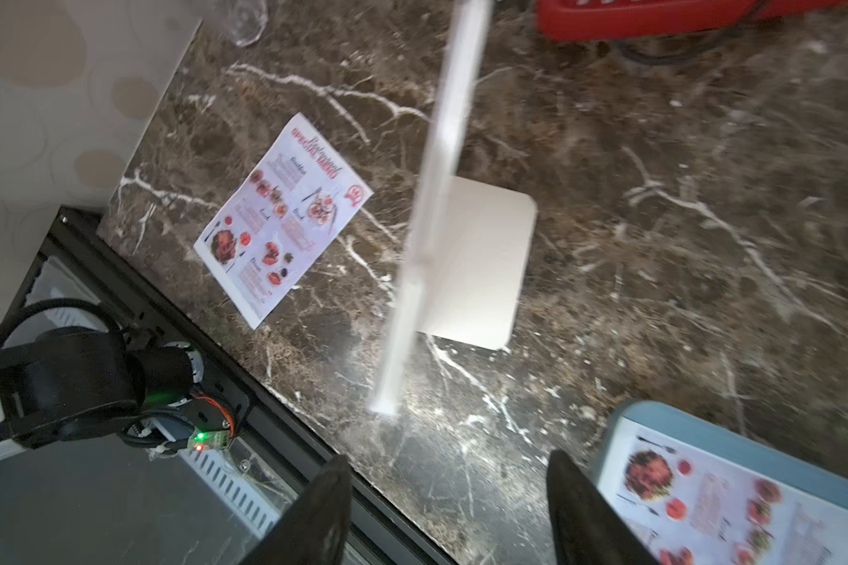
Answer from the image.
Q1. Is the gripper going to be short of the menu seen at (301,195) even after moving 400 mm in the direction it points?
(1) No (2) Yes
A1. (1) No

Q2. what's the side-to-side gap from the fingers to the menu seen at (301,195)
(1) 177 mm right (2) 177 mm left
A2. (2) 177 mm left

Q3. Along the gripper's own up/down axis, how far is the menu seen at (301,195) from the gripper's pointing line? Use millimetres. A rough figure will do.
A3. 8 mm up

